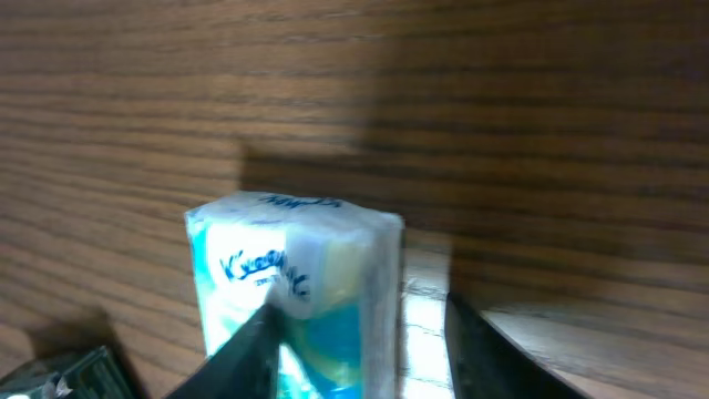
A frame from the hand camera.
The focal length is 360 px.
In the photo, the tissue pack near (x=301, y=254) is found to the left of the gripper.
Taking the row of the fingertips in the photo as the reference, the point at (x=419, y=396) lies below it.
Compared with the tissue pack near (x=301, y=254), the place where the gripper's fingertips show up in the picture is lower.
